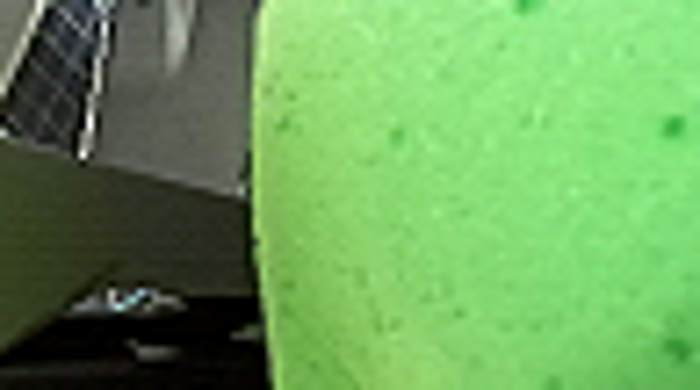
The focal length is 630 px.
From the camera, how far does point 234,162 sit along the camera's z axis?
0.524 metres

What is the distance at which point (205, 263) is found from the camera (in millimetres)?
194

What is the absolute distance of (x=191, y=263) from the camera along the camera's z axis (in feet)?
0.619

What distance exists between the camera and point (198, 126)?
0.551m

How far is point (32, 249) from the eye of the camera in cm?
14.7

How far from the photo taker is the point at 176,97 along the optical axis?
0.568m

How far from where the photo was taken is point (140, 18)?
0.591 m

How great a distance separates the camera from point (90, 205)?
0.520 ft

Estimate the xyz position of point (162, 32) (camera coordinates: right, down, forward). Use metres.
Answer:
(-0.161, -0.141, 0.578)

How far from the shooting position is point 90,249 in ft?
0.522
